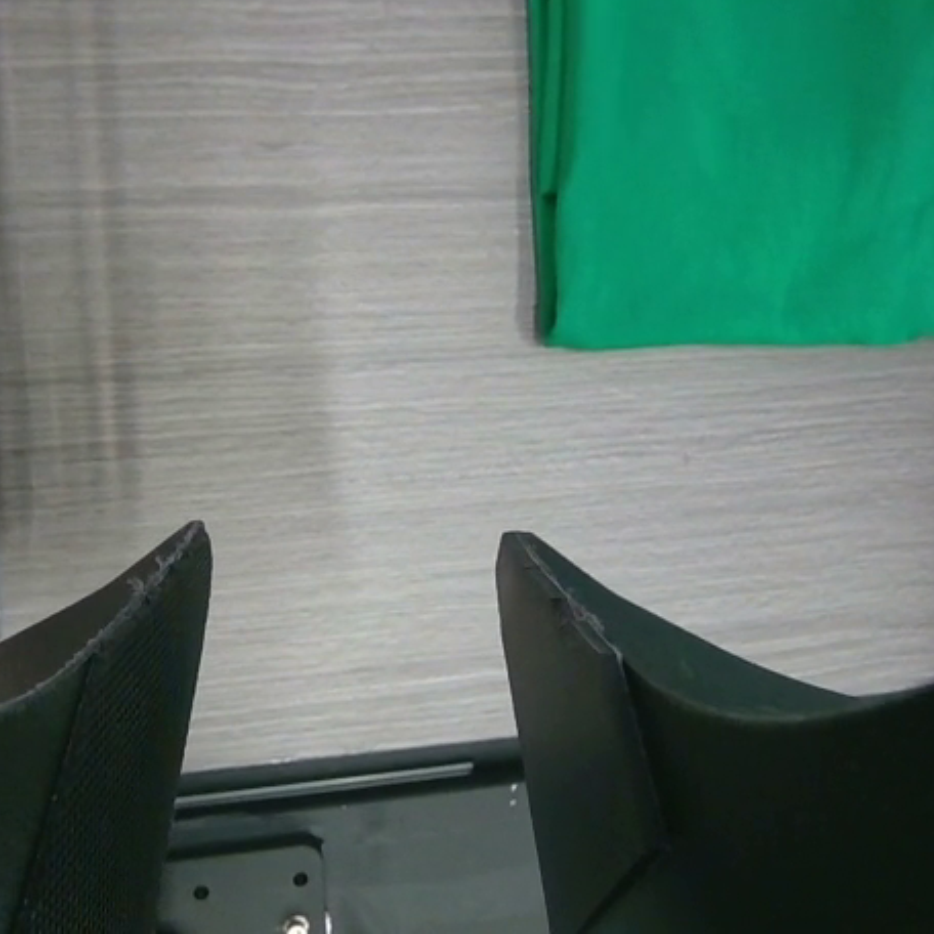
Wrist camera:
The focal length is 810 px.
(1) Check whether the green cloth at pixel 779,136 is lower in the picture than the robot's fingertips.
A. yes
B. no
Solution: B. no
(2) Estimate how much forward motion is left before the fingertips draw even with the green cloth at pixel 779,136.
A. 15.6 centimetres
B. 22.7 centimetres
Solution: B. 22.7 centimetres
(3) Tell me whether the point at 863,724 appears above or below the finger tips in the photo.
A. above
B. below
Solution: B. below
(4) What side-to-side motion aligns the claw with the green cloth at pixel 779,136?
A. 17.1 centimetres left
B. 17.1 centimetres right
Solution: B. 17.1 centimetres right
